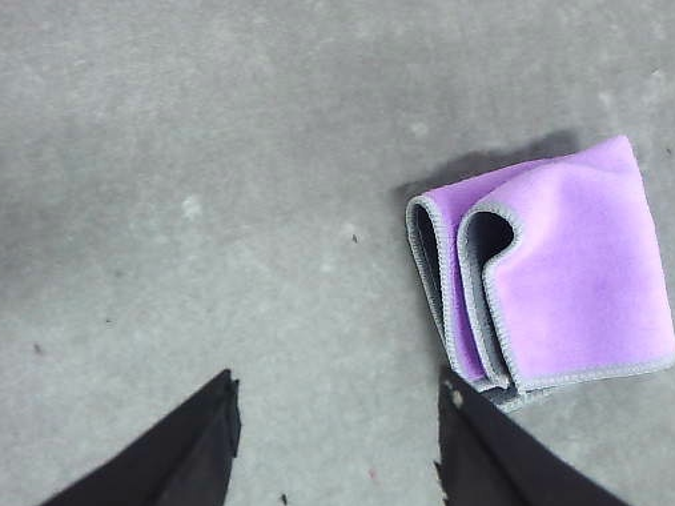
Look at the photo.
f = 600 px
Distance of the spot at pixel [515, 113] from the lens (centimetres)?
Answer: 34.4 centimetres
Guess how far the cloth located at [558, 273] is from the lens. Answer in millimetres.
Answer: 328 millimetres
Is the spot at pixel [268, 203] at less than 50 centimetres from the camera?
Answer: yes
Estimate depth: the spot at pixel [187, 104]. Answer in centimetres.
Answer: 28.2 centimetres
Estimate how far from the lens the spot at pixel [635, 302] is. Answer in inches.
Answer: 13.4 inches
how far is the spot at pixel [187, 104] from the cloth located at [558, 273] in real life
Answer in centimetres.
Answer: 21.1 centimetres
